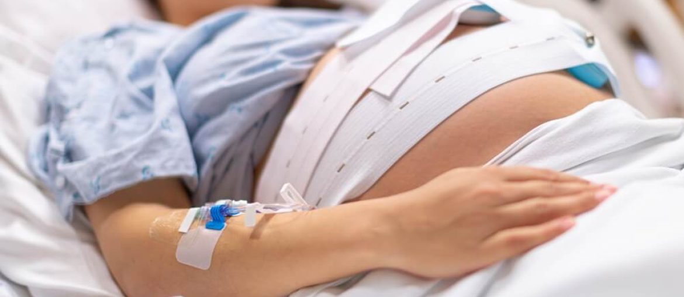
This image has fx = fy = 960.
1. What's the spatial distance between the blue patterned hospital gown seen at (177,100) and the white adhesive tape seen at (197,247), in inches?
roughly 8.5 inches
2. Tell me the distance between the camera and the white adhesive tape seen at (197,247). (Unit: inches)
roughly 29.3 inches
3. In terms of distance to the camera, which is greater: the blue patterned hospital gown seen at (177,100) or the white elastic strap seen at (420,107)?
the blue patterned hospital gown
